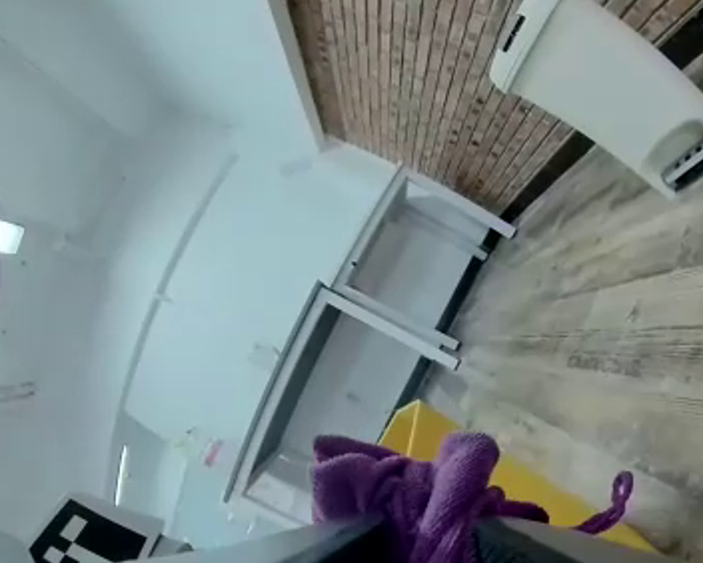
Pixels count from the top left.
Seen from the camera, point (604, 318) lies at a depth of 42.9 centimeters.
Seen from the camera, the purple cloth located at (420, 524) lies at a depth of 7.7 centimeters.
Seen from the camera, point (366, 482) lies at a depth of 9.3 centimeters.
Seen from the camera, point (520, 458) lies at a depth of 44.3 centimeters.
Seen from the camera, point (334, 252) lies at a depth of 216.4 centimeters.
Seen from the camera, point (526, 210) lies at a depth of 161.8 centimeters.
